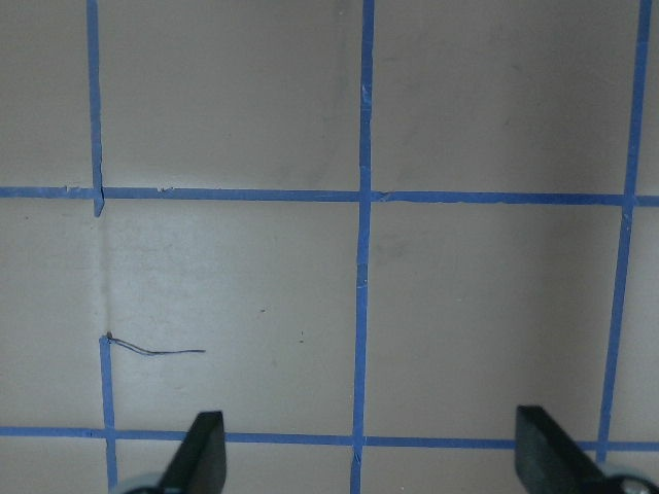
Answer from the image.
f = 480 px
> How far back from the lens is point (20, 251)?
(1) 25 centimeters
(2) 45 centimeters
(2)
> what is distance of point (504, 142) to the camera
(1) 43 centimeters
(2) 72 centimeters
(1)
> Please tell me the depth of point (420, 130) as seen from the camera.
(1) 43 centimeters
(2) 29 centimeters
(1)
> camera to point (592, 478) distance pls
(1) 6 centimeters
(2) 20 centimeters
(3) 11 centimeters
(3)
